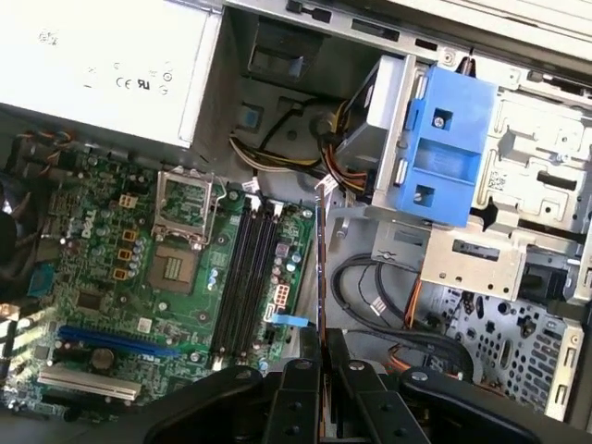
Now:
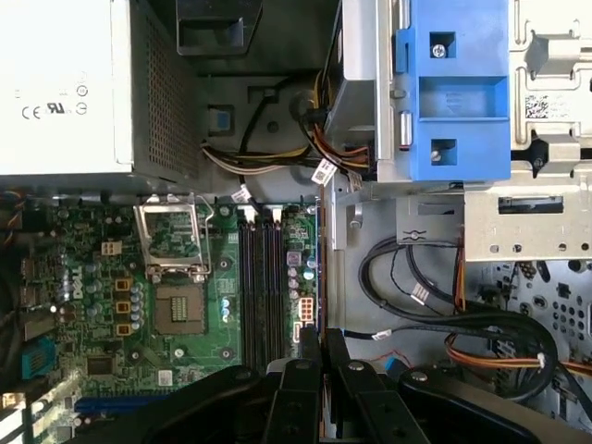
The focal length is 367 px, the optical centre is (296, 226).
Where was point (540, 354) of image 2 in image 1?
[460, 373]
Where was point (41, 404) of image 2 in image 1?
[27, 321]
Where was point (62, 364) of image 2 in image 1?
[55, 292]
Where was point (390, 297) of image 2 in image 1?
[353, 303]
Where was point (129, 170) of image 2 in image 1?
[187, 146]
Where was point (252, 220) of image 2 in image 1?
[255, 209]
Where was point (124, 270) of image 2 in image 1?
[133, 223]
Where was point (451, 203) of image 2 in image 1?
[421, 236]
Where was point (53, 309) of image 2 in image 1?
[62, 241]
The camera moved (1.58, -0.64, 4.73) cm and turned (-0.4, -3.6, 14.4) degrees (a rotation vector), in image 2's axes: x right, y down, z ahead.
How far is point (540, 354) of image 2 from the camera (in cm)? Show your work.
Same point in image 1: (460, 373)
Lens distortion: small
With the camera's turn undone = (460, 373) rotated by (0.4, 3.6, -14.4) degrees = (520, 325)
Shift in y = 325 − 354 = -29 px
Pixels from centre = 325 − 226 = 99 px
Depth = (focal length × move down − pixels from centre × move ahead) / shift = (367 × (-0.64) − 99 × 4.73) / (-29) = (-234.88 − 468.27) / (-29) = -703.15 / (-29) = 24.2 cm
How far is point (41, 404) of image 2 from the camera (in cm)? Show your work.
Same point in image 1: (27, 321)
Lens distortion: small
With the camera's turn undone = (27, 321) rotated by (0.4, 3.6, -14.4) degrees = (91, 373)
Shift in x = 91 − 41 = 50 px
Pixels from centre = 91 − 296 = -205 px
Depth = (focal length × move right − pixels from centre × move ahead) / shift = (367 × 1.58 − (-205) × 4.73) / 50 = (579.86 − (-969.65)) / 50 = 1549.51 / 50 = 31.0 cm
